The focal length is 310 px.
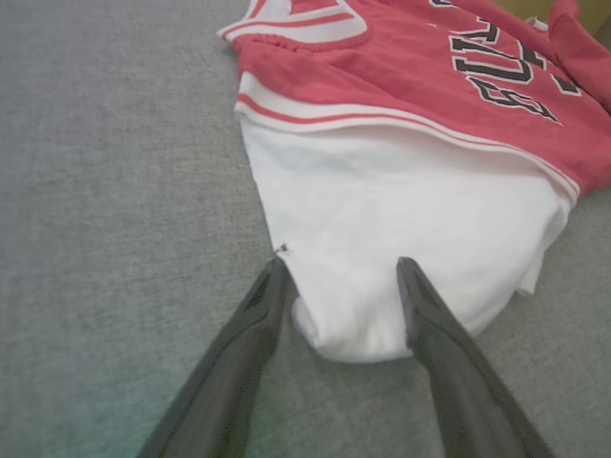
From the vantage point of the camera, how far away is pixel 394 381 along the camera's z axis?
89 millimetres

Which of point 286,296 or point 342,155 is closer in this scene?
point 286,296

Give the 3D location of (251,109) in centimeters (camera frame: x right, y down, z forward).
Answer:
(-2.0, -4.5, 12.1)

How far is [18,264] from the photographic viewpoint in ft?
0.280

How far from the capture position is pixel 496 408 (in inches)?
2.11

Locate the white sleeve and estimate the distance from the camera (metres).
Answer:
[404, 203], 0.118 metres

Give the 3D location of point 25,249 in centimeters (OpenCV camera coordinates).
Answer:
(-7.4, 0.6, 8.8)

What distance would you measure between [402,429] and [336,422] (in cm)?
2.0

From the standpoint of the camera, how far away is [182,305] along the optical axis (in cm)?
8.8

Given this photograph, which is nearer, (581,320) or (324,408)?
(324,408)

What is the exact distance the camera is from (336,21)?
0.166 meters

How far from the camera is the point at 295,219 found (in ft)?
0.357

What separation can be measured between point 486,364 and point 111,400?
0.086 meters

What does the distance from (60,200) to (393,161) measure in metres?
0.114

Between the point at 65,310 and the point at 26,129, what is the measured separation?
67 millimetres

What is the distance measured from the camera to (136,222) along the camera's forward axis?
98 mm

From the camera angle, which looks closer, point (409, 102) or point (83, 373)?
point (83, 373)

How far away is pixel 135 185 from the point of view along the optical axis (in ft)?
0.342
